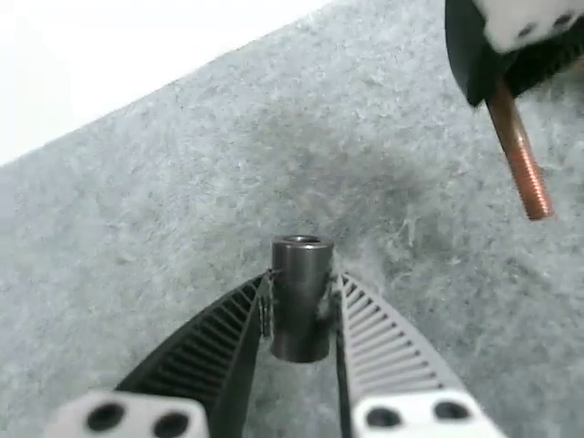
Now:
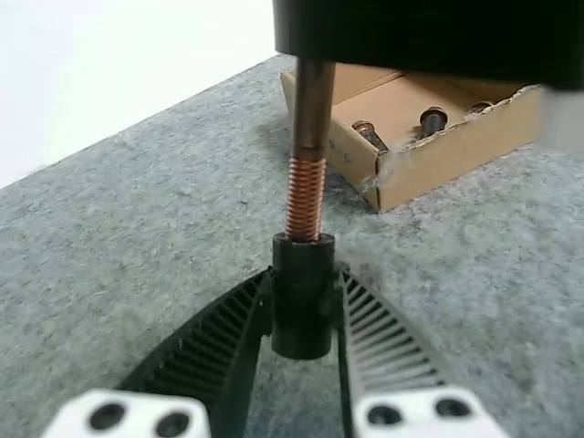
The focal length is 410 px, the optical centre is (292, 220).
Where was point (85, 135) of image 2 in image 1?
[268, 16]
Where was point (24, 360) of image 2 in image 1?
[218, 230]
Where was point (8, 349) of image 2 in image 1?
[204, 218]
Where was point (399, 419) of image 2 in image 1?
on the gripper
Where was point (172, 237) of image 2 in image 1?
[361, 129]
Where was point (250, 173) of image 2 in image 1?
hidden
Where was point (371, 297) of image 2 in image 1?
on the gripper
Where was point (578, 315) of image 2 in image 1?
out of view
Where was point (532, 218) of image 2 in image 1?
out of view
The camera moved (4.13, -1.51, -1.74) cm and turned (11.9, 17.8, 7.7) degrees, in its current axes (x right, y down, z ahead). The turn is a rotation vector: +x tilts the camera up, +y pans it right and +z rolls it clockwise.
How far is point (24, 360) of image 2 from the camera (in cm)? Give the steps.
In image 1: (218, 230)
Lens distortion: small
With the camera's turn undone = (218, 230) rotated by (-11.9, -17.8, -7.7) degrees = (77, 345)
Shift in x = 77 − 24 = 53 px
Pixels from centre = 77 − 292 = -215 px
Depth = (focal length × move right − pixels from centre × move ahead) / shift = (410 × 4.13 − (-215) × (-1.74)) / 53 = (1693.3 − 374.1) / 53 = 1319.2 / 53 = 24.9 cm
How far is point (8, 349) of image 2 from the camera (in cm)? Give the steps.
In image 1: (204, 218)
Lens distortion: small
With the camera's turn undone = (204, 218) rotated by (-11.9, -17.8, -7.7) degrees = (59, 334)
Shift in x = 59 − 8 = 51 px
Pixels from centre = 59 − 292 = -233 px
Depth = (focal length × move right − pixels from centre × move ahead) / shift = (410 × 4.13 − (-233) × (-1.74)) / 51 = (1693.3 − 405.42) / 51 = 1287.88 / 51 = 25.3 cm
